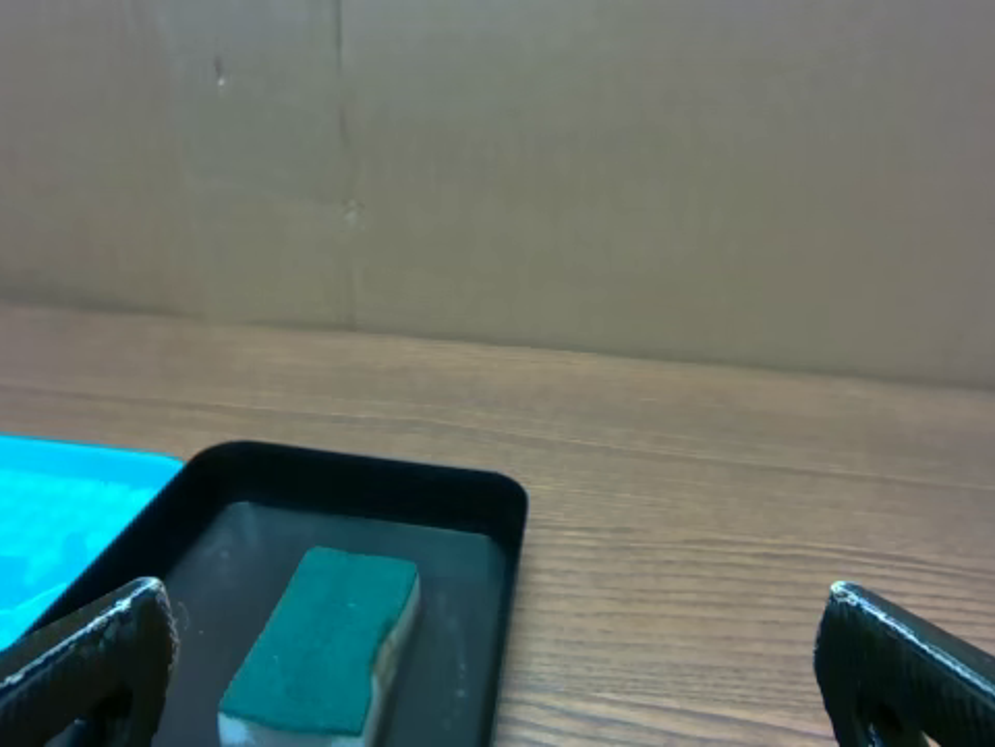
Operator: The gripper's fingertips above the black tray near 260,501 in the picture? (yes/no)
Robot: no
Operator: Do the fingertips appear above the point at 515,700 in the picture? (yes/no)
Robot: yes
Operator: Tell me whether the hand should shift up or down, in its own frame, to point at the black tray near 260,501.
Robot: down
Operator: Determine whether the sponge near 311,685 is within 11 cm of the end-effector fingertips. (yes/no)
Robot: no
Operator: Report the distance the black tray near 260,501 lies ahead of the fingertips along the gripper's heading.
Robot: around 255 mm
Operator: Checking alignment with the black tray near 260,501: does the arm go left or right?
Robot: left
